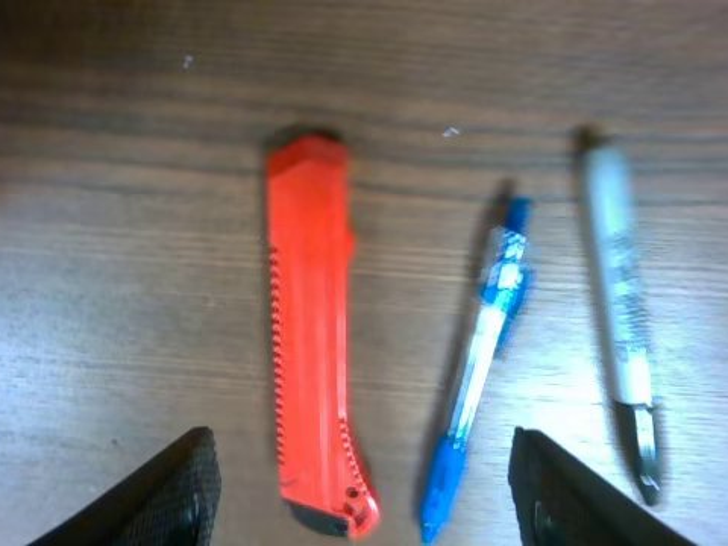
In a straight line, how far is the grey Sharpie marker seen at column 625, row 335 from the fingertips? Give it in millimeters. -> around 104mm
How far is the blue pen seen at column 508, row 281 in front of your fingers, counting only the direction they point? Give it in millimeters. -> around 69mm
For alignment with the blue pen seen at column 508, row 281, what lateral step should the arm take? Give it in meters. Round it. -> right 0.04m
